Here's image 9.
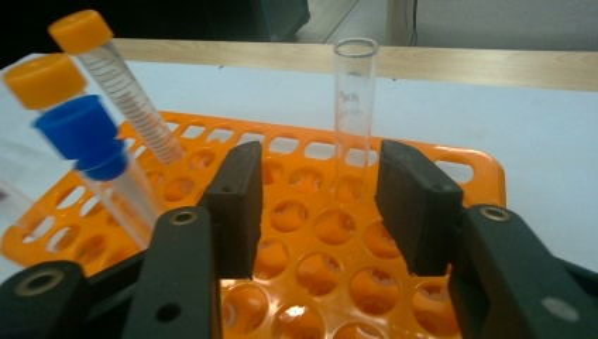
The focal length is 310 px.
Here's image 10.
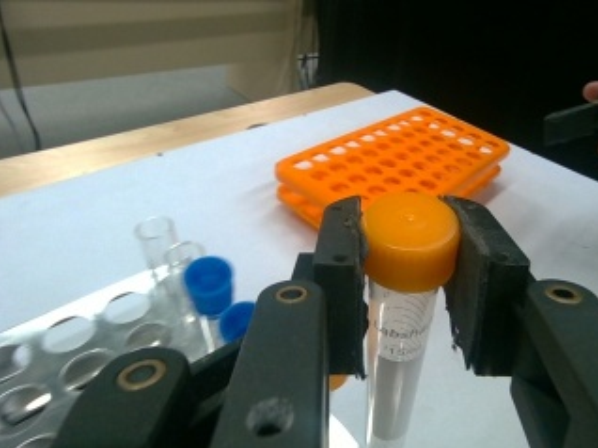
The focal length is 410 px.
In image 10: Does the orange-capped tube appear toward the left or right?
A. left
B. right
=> B
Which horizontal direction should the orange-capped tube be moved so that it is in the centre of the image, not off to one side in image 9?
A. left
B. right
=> B
